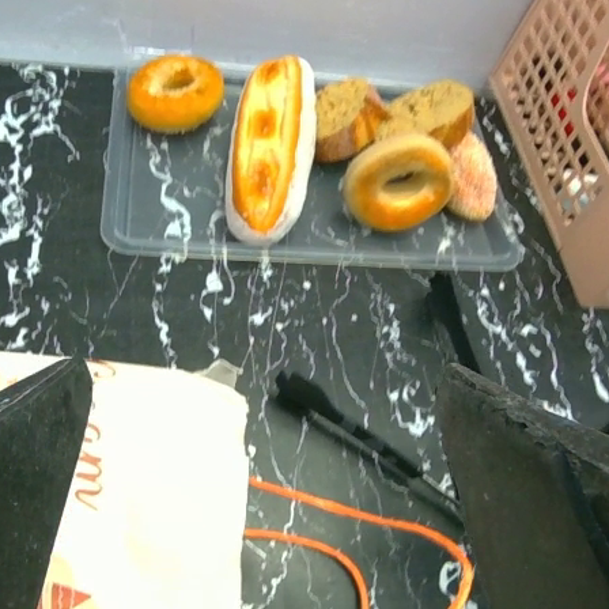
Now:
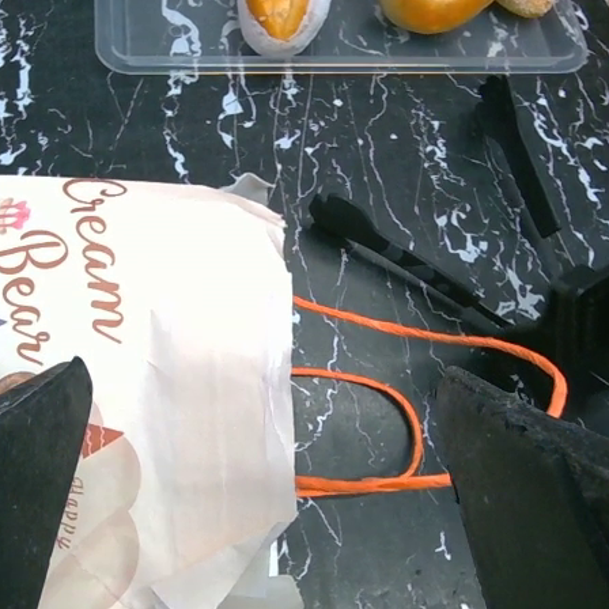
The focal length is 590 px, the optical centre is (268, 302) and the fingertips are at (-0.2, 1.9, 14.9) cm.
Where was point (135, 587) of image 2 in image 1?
out of view
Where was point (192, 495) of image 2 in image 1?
out of view
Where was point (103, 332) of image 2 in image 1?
[83, 500]
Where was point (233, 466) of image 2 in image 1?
out of view
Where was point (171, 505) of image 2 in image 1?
out of view
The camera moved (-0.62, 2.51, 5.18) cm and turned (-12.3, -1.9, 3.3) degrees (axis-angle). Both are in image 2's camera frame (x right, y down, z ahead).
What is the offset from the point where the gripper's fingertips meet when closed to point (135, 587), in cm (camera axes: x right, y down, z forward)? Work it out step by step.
Same point in image 1: out of view, so can't triangulate
Depth ≈ 21.9 cm
Right of the camera = (x − centre x) × depth ÷ focal length = (135 − 268) × 21.9 ÷ 590 = -4.9 cm
Down from the camera = (y − centre y) × depth ÷ focal length = (587 − 302) × 21.9 ÷ 590 = 10.6 cm
From the fingertips = (right, down, depth) − fingertips = (-4.9, 10.6, 21.9) − (-0.2, 1.9, 14.9) = (-4.7, 8.7, 7.0) cm
Between the fingers? no
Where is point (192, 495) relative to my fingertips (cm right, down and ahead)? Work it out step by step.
Same point in image 1: out of view, so can't triangulate
Depth ≈ 21.8 cm
Right of the camera = (x − centre x) × depth ÷ focal length = (192 − 268) × 21.8 ÷ 590 = -2.8 cm
Down from the camera = (y − centre y) × depth ÷ focal length = (495 − 302) × 21.8 ÷ 590 = 7.1 cm
From the fingertips = (right, down, depth) − fingertips = (-2.8, 7.1, 21.8) − (-0.2, 1.9, 14.9) = (-2.6, 5.2, 6.9) cm
Between the fingers? no
